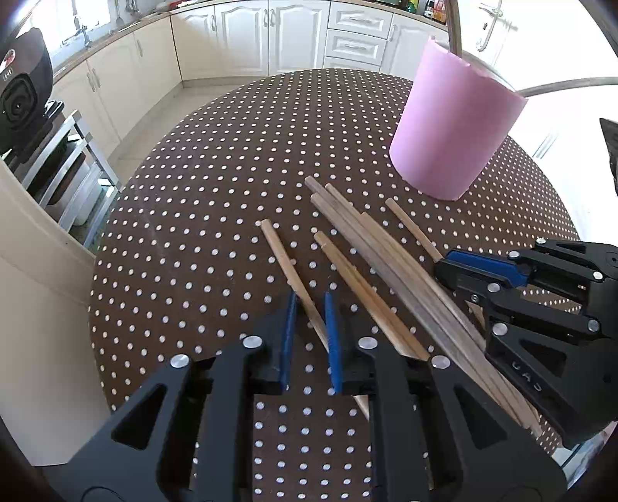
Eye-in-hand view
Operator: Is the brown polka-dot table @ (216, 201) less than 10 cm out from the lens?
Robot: No
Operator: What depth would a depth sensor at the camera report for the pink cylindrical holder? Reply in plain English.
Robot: I'd estimate 12.1 cm.
